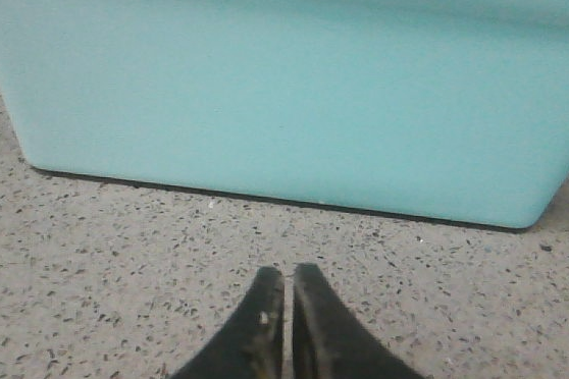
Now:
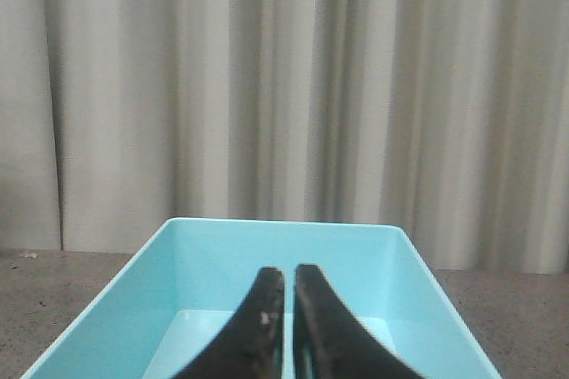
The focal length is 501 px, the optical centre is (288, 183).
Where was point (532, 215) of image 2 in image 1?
out of view
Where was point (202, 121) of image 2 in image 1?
out of view
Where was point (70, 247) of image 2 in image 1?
out of view
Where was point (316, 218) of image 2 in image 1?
out of view
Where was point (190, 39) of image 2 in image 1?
out of view
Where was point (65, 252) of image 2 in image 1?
out of view
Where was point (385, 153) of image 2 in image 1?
out of view
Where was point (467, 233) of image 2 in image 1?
out of view
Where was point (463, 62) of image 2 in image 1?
out of view
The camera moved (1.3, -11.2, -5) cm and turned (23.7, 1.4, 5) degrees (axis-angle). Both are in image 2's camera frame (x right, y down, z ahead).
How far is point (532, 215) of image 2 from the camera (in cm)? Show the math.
Same point in image 1: out of view, so can't triangulate
Estimated depth ≈ 69.1 cm
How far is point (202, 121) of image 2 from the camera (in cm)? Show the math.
Same point in image 1: out of view, so can't triangulate
Estimated depth ≈ 67.8 cm
